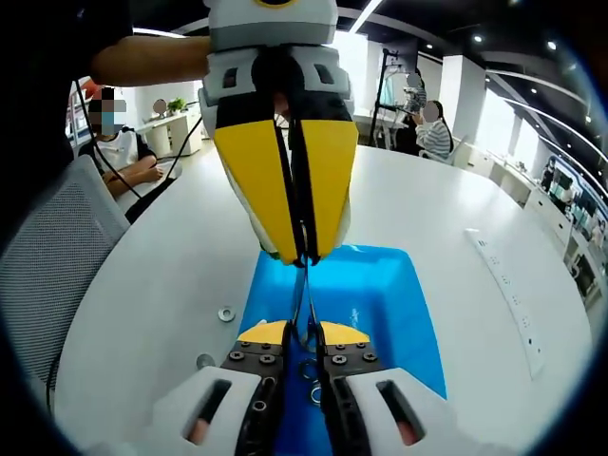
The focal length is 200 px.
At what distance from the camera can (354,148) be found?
0.063m

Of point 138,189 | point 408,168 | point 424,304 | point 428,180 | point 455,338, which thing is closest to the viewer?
point 424,304

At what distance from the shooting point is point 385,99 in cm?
136.1

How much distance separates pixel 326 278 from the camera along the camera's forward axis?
0.177 m

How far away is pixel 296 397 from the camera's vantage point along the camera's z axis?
0.351 feet

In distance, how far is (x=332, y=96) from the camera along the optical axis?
0.071 metres

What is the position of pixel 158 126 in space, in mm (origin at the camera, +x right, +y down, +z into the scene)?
(-1964, -1411, 1861)

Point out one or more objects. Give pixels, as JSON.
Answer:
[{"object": "tweezers", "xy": [301, 290]}]

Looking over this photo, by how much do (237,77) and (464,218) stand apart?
0.431m

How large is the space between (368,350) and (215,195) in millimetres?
322

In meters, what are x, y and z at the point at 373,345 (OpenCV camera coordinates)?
(0.057, 0.093, 0.140)

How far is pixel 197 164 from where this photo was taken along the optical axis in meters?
0.430

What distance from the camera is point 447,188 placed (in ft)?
1.392

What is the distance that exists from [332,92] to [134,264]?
27.1 centimetres

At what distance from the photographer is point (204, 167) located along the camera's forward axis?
413 millimetres

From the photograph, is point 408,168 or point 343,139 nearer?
point 343,139

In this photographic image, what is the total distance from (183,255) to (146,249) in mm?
66

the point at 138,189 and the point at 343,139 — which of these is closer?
the point at 343,139
